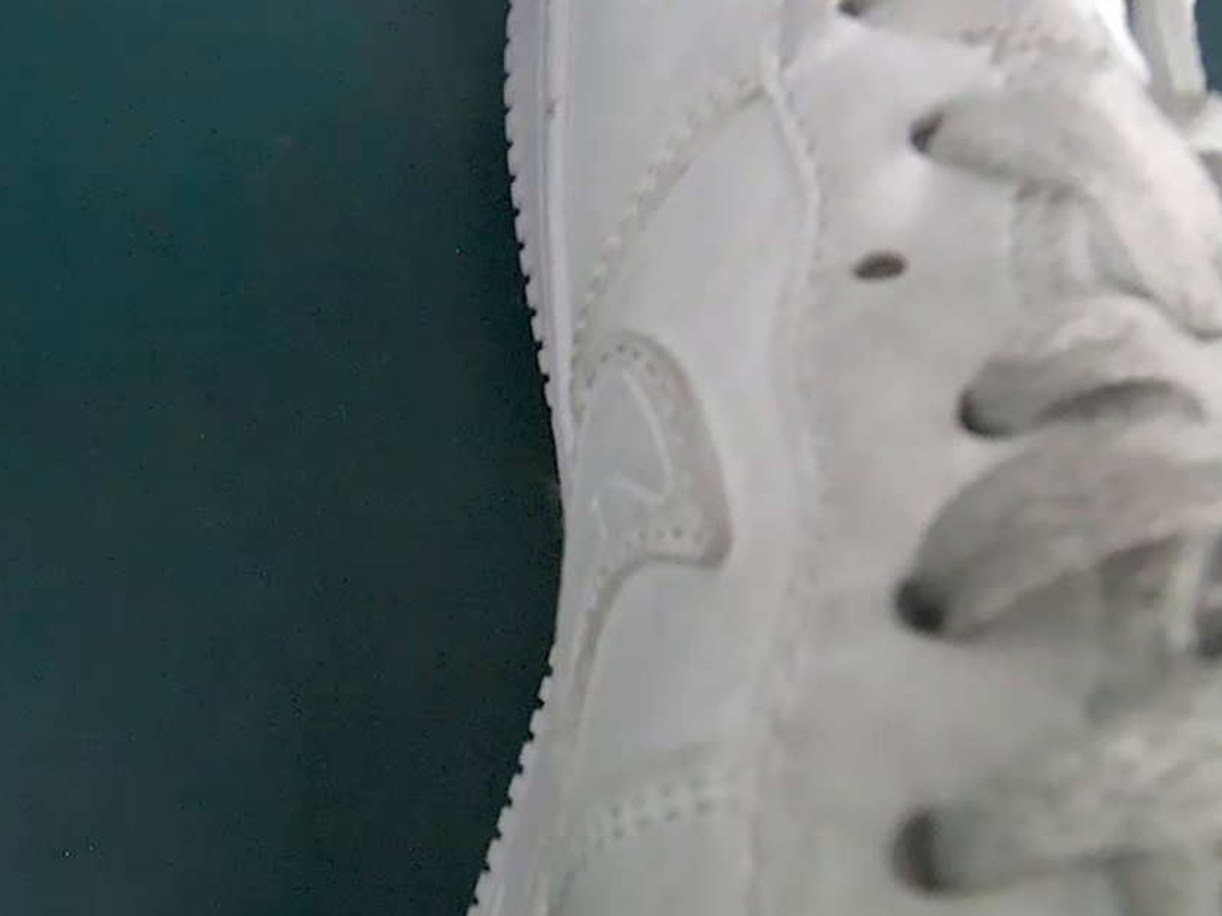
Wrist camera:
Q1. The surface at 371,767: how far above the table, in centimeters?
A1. 0.0cm

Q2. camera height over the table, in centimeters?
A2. 16.1cm

